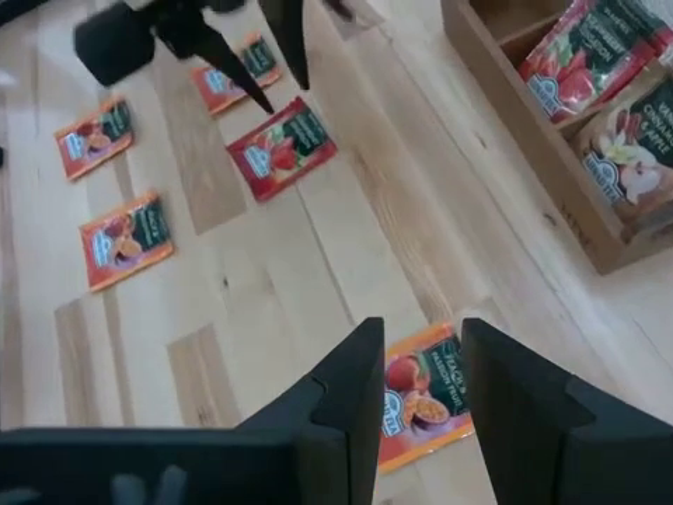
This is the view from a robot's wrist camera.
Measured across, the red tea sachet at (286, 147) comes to 2.9 inches.
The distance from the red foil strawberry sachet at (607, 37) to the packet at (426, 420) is 9.8 inches.
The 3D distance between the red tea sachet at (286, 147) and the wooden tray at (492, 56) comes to 6.6 inches.
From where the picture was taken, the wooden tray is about 11.9 inches away.
